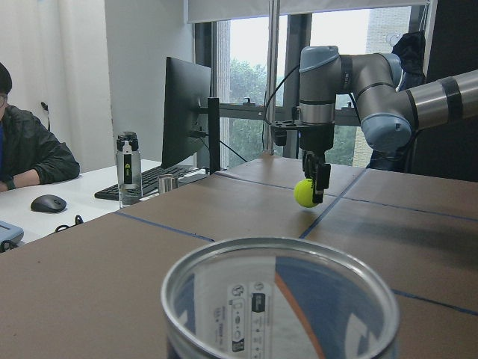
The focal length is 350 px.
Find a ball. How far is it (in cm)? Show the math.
Pixel: (304, 187)
Endpoints: (301, 180), (307, 207)
Span in pixels = sqrt((307 - 301)**2 + (207 - 180)**2) = 28 px
Physical span ~ 6.3 cm
Depth = focal length * physical span / span in pixels = 350 * 6.3 / 28 = 78.8 cm
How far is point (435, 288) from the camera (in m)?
0.500
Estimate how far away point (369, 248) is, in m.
0.618
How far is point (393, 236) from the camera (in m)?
0.672
